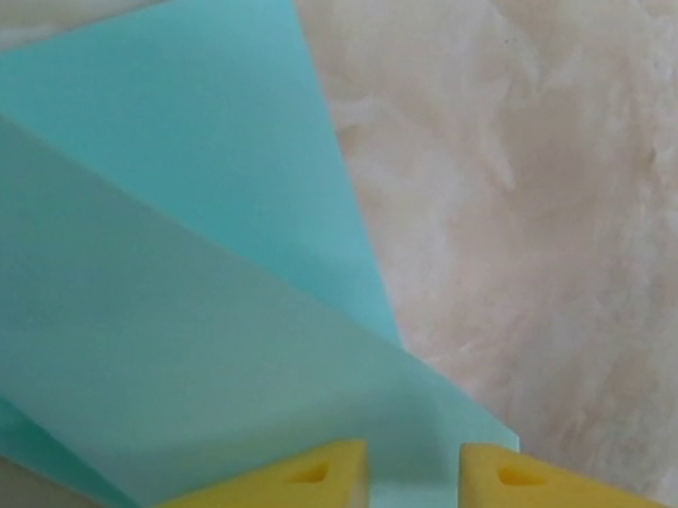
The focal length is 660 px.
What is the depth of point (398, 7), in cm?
12.0
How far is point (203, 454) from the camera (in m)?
0.081
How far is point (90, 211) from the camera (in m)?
0.071
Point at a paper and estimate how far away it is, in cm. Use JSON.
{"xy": [176, 366], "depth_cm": 7.8}
